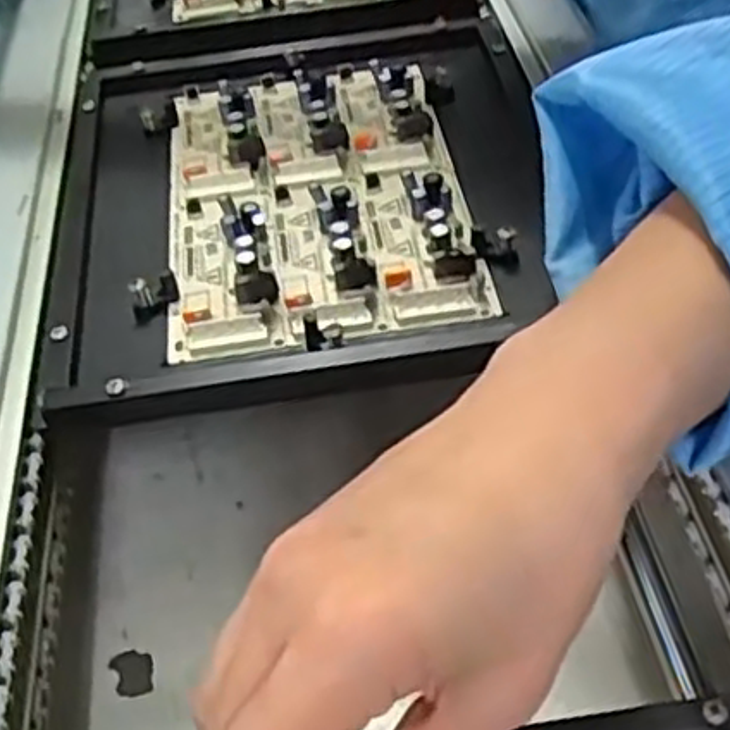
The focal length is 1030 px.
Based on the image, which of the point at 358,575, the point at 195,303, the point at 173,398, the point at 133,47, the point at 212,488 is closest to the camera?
the point at 358,575

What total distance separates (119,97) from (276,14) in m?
0.114

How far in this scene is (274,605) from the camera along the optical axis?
0.230 metres

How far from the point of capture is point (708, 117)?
12.14 inches

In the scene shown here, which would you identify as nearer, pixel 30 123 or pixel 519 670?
pixel 519 670

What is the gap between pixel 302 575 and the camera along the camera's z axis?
228mm

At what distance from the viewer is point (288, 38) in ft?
1.898

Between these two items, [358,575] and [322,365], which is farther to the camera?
[322,365]

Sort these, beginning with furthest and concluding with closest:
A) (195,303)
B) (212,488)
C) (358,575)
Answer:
(212,488)
(195,303)
(358,575)

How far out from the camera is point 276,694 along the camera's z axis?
220mm

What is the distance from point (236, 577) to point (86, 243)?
0.542 ft

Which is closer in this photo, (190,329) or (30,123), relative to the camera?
(190,329)

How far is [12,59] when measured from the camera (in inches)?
25.08

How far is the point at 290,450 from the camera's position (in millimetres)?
519

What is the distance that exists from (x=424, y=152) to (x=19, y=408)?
0.224 m

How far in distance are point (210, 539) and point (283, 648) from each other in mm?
267

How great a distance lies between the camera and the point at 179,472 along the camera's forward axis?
0.515m

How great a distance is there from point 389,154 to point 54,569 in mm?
244

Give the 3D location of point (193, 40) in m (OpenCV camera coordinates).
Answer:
(-0.099, -0.187, 0.587)

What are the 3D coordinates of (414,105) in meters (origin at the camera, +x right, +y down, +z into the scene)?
(0.026, -0.135, 0.536)

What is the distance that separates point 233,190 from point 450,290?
13.1cm

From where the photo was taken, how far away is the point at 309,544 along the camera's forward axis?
0.774 ft

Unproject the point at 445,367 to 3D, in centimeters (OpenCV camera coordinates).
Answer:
(3.1, 0.1, 40.1)
